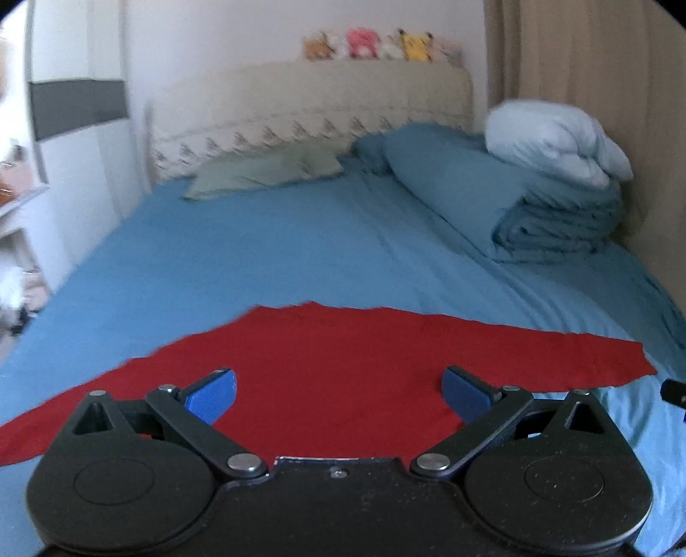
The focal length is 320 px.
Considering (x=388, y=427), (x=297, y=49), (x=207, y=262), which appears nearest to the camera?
(x=388, y=427)

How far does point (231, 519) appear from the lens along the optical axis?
4.3 cm

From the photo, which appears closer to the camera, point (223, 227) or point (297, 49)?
point (223, 227)

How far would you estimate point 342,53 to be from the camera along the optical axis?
4.445ft

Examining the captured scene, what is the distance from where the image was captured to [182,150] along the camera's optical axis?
4.846 ft

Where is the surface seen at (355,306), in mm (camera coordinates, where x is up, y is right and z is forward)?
(-14, 25, 558)

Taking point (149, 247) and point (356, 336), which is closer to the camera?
point (356, 336)

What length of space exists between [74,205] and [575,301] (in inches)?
66.46

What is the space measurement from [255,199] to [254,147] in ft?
2.060

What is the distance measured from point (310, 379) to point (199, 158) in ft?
5.192

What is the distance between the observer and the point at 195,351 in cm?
47.2

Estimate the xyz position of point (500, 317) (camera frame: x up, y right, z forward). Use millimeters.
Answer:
(-33, 282, 512)

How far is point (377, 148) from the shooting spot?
4.345 feet

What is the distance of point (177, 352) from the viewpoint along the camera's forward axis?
0.469m

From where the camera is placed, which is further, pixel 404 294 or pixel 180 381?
pixel 404 294

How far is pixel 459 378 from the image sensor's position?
0.117 m

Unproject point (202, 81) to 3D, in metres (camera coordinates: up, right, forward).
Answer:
(1.184, -0.753, 1.312)

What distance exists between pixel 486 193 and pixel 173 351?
0.719 metres

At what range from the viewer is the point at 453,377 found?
122 mm

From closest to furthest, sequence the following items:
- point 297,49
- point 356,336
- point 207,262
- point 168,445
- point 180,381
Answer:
point 168,445 < point 180,381 < point 356,336 < point 207,262 < point 297,49

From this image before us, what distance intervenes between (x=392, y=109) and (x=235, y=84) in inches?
33.80

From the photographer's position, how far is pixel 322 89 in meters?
1.420

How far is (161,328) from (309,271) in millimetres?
324
